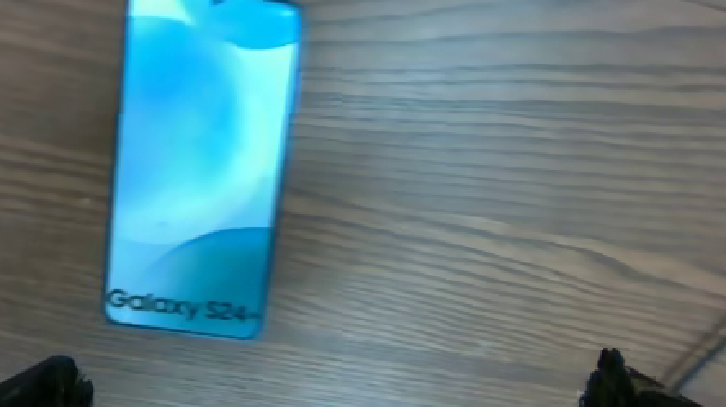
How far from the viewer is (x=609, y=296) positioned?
28.4 cm

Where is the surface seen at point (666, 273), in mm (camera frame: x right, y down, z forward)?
(160, 37, 285)

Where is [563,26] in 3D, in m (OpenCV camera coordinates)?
(0.094, -0.083, 0.253)

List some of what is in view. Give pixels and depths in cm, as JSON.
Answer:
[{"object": "phone", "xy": [203, 159], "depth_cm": 23.6}]

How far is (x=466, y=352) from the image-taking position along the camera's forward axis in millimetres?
282

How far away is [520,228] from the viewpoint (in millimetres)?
271

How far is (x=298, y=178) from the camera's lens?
253mm

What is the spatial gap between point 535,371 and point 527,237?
0.075 meters

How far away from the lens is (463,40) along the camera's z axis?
24.9 centimetres

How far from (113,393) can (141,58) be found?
16.8 centimetres

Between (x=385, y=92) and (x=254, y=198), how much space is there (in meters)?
0.078

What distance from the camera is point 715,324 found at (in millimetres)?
295

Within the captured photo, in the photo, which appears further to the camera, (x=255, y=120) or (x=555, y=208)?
(x=555, y=208)

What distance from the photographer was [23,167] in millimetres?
238

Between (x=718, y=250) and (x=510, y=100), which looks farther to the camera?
(x=718, y=250)

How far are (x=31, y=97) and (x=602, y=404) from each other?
0.821 ft

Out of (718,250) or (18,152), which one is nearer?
(18,152)

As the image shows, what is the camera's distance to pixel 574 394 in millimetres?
294
